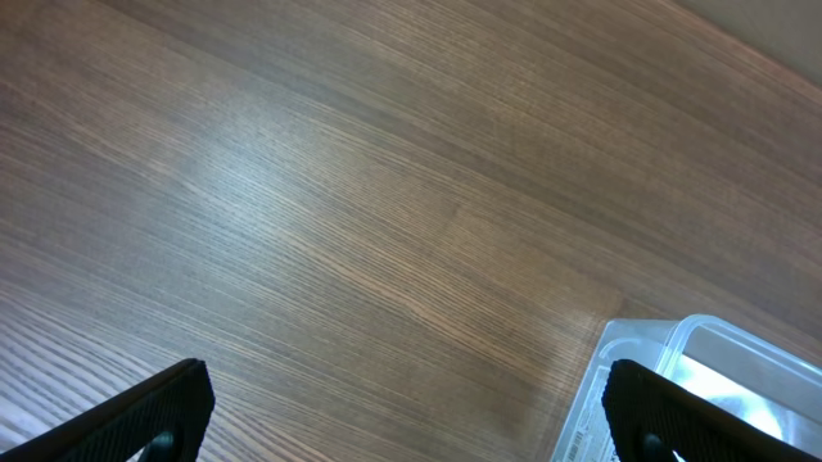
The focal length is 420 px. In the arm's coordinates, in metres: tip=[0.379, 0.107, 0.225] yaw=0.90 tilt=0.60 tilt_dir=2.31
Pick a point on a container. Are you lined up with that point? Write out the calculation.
Container: pixel (700, 352)
Where the gripper would land if lowered straight down: (376, 314)
Error right in the picture ≈ 0.281 m
Error up in the picture ≈ -0.032 m
Picture right, in the arm's axes = (cos(yaw), sin(yaw)) = (cos(0.90), sin(0.90)) = (0.622, 0.783)
Picture up, in the arm's axes = (-sin(yaw), cos(yaw)) = (-0.783, 0.622)
Move = error right × picture right + error up × picture up = 0.281 × (0.622, 0.783) + (-0.032) × (-0.783, 0.622) = (0.200, 0.200) m
Target = tip + move = (0.379, 0.107) + (0.200, 0.200) = (0.579, 0.307) m
Length of the move = √(0.200² + 0.200²) = 0.283 m
Lined up (within 0.02 m)? 0.283 ≥ 0.02, so no
